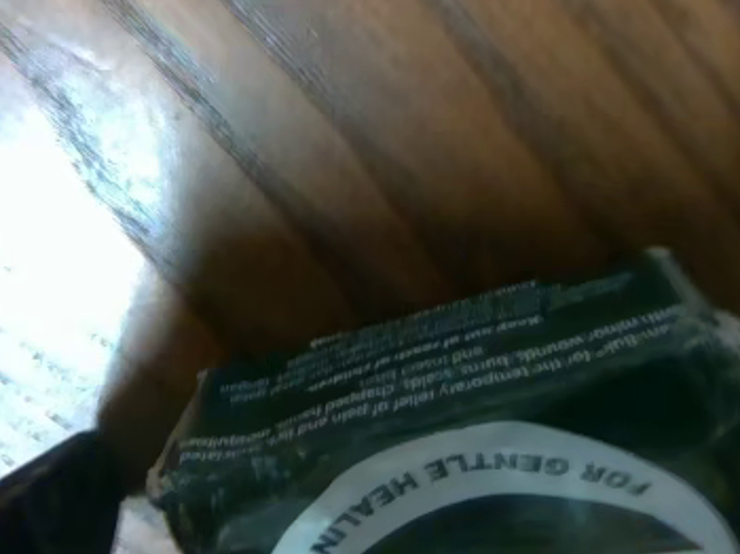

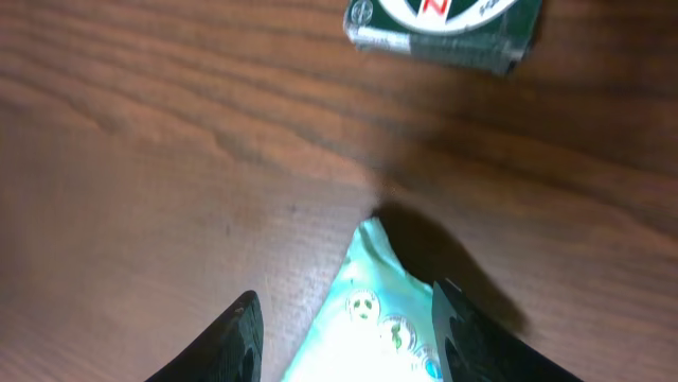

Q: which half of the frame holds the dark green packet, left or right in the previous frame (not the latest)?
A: right
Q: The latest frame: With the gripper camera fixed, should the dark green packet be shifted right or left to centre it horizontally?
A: left
